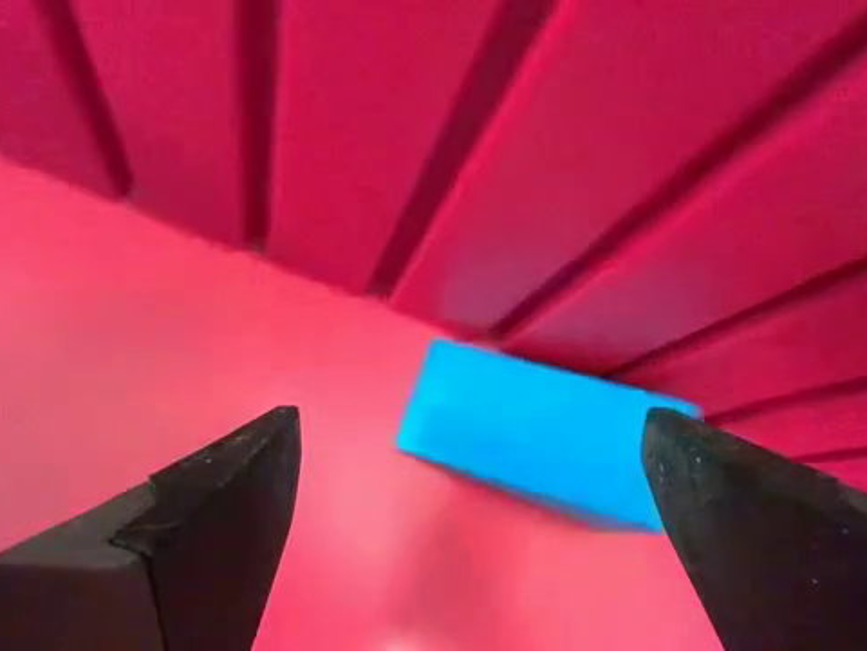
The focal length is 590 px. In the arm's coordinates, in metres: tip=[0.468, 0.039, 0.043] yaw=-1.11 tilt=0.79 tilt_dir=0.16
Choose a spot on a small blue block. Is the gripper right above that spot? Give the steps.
Small blue block: at (530, 425)
Where the gripper would land: (421, 464)
Error right in the picture: about 0.023 m
Error up in the picture: about 0.009 m
Picture right, in the arm's axes = (cos(yaw), sin(yaw)) = (cos(-1.11), sin(-1.11)) = (0.445, -0.896)
Picture up, in the arm's axes = (-sin(yaw), cos(yaw)) = (0.896, 0.445)
Move = error right * picture right + error up * picture up = 0.023 * (0.445, -0.896) + 0.009 * (0.896, 0.445) = (0.018, -0.017) m
Goal = tip + move = (0.468, 0.039) + (0.018, -0.017) = (0.486, 0.022) m
Length of the move = sqrt(0.018^2 + (-0.017)^2) = 0.025 m
Lined up (within 0.02 m)? 0.025 >= 0.02, so no
